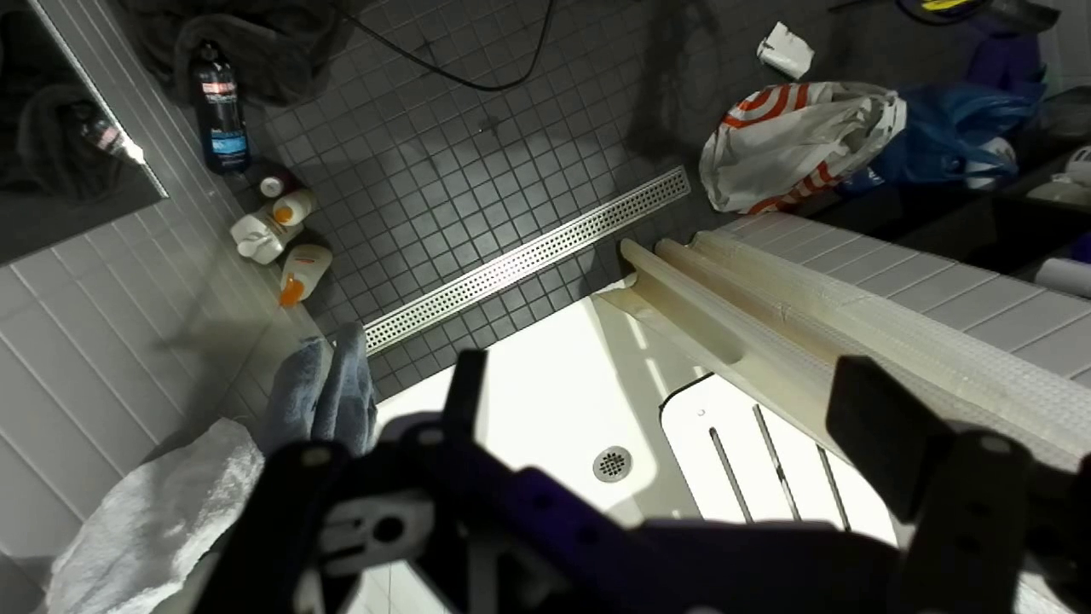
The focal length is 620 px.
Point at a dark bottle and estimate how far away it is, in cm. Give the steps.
Pixel: (222, 124)
Edge pixels: (204, 43), (231, 172)
Span in the image = √((231 − 204)² + (172 − 43)²) = 132 px
Real span ≈ 22.1 cm
Distance from the camera = focal length × real span ÷ span in the image = 620 × 22.1 ÷ 132 = 103.8 cm
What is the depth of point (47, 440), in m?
0.509
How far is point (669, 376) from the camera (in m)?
1.528
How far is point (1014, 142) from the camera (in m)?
1.332
